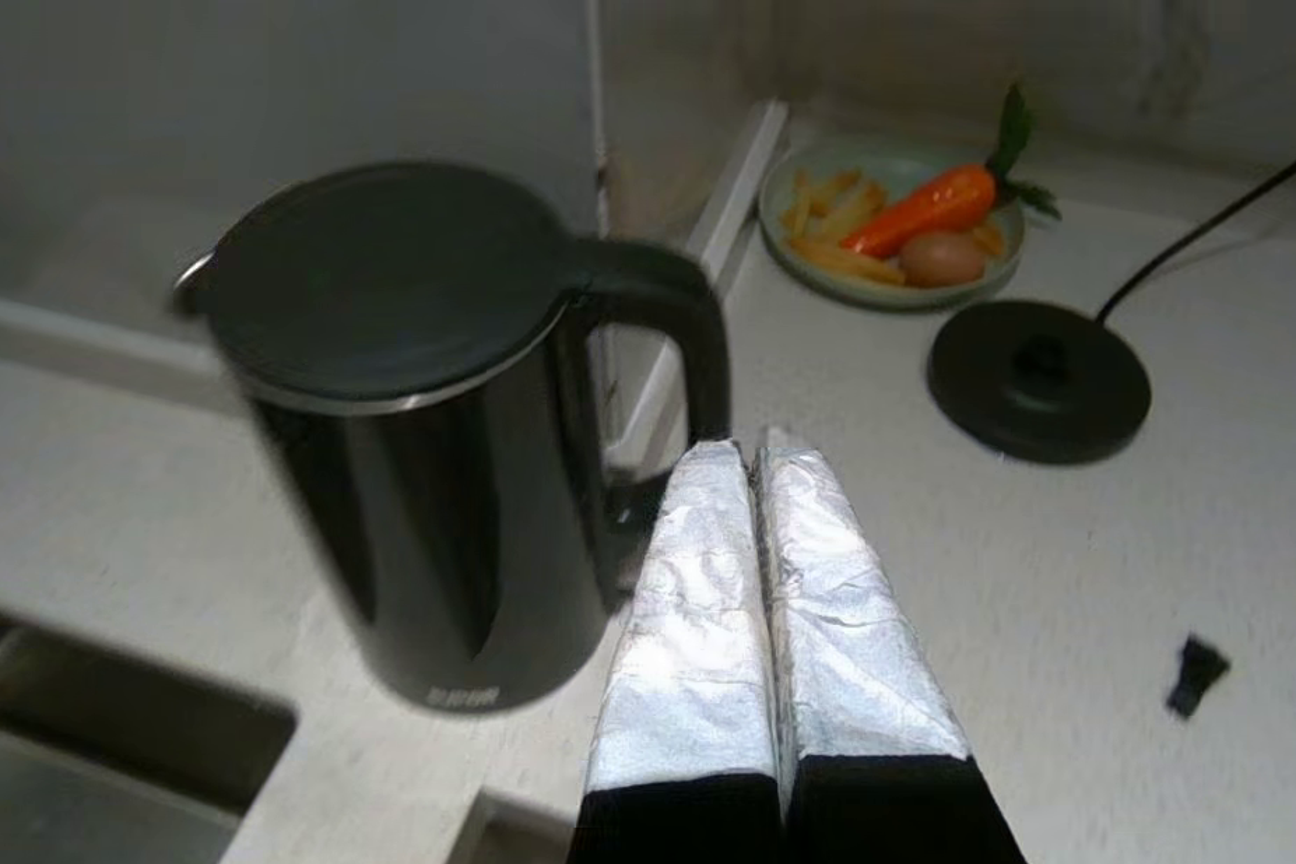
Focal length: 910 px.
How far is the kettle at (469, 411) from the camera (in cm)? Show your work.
Actual span ~ 17.0 cm
Edges: (298, 505), (708, 281)
Span in pixels = sqrt((708 - 298)**2 + (505 - 281)**2) = 467 px
Distance from the camera = focal length * actual span / span in pixels = 910 * 17.0 / 467 = 33.1 cm
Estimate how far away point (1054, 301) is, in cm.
66.1
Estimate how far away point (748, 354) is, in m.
0.63
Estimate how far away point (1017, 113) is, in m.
0.67
